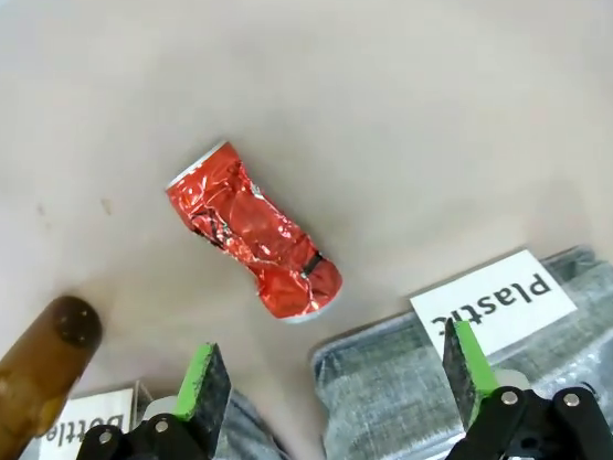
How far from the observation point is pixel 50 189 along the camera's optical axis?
0.254m

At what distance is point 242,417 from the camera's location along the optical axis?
303mm

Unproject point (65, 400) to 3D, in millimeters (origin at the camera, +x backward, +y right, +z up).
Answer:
(-215, -160, -112)

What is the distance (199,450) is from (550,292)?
27.3 cm

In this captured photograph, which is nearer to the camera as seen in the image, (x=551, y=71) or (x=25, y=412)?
(x=25, y=412)

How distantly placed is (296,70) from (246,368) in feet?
0.757

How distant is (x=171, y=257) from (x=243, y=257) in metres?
0.072

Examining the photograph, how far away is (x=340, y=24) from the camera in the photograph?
0.796ft

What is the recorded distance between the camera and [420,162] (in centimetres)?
27.5

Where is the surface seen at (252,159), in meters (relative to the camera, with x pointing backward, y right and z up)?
(-0.264, -0.036, 0.047)

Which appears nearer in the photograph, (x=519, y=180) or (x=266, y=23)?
(x=266, y=23)

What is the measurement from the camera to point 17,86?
0.229 metres

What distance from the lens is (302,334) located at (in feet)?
1.004

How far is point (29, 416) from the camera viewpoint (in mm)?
174

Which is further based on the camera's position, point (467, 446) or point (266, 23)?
point (266, 23)

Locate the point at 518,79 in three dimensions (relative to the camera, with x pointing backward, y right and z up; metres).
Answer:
(-0.262, 0.161, 0.116)

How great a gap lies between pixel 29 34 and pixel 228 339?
11.11 inches

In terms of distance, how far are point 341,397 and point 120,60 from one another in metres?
0.278

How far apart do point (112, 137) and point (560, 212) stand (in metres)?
0.359

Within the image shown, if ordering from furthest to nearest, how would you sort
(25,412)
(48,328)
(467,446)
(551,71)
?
(551,71), (48,328), (25,412), (467,446)

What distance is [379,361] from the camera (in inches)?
10.81

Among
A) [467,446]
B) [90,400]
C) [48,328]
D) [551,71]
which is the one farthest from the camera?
[90,400]

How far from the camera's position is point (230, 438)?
268 mm
